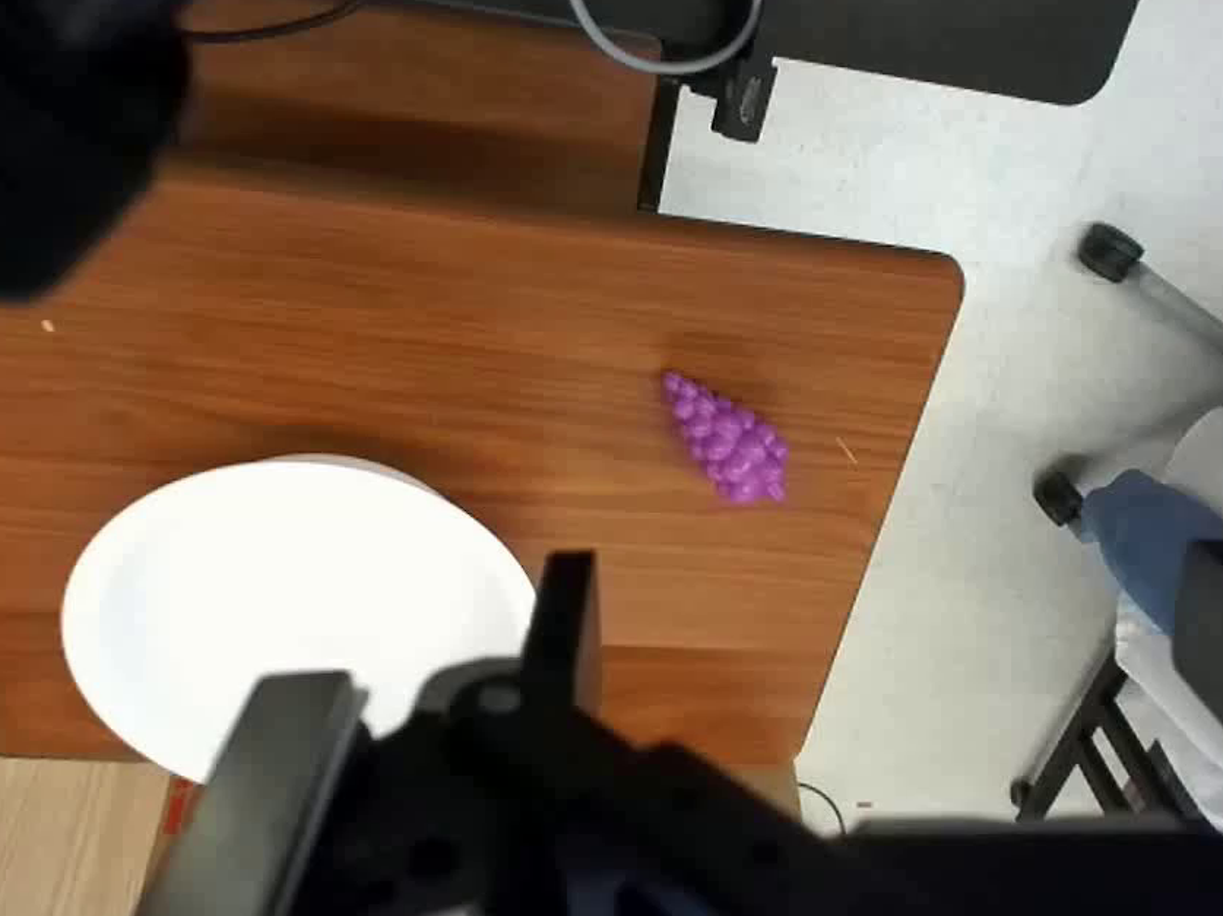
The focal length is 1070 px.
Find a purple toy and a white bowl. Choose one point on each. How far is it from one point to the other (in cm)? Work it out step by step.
Purple toy: pixel (737, 443), depth ≈ 50.3 cm
White bowl: pixel (294, 564), depth ≈ 53.9 cm
Offset across the image ≈ 22.9 cm
Depth offset = 53.9 - 50.3 = 3.6 cm
Straight-line distance = √(offset across the image² + depth offset²) = √(22.9² + 3.6²) = 23.2 cm
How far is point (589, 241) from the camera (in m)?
0.471
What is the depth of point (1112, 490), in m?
1.234
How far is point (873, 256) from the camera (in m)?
0.502
